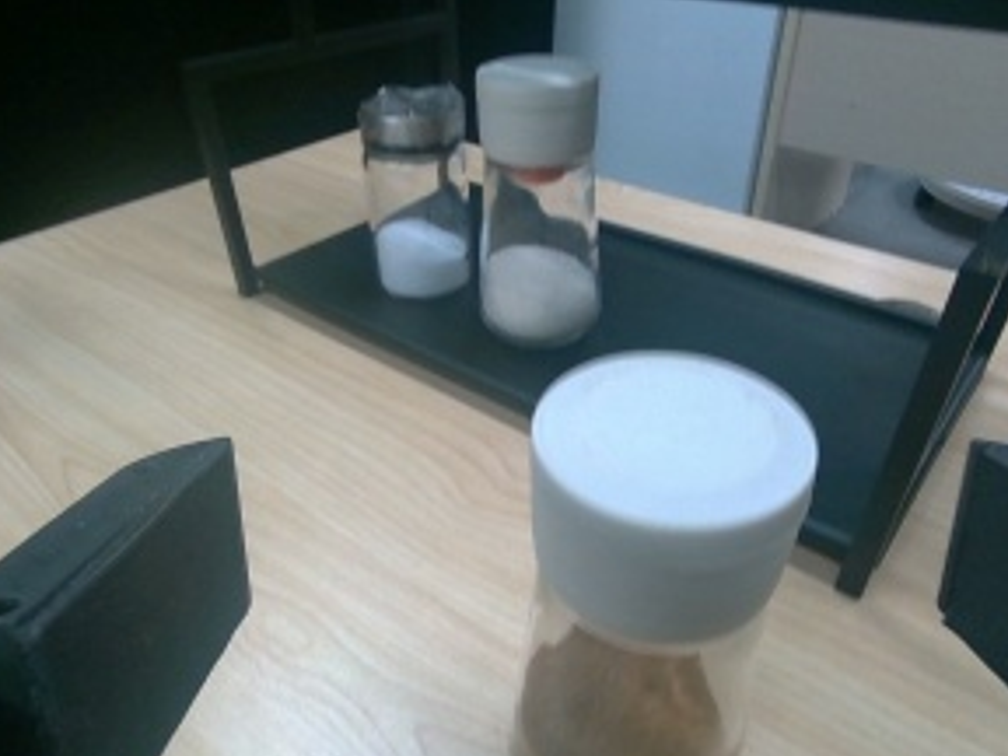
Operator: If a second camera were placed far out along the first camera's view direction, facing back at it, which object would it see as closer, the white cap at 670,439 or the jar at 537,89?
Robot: the jar
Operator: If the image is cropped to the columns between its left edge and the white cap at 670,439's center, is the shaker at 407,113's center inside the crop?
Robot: yes
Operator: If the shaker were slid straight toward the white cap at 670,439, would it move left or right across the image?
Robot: right
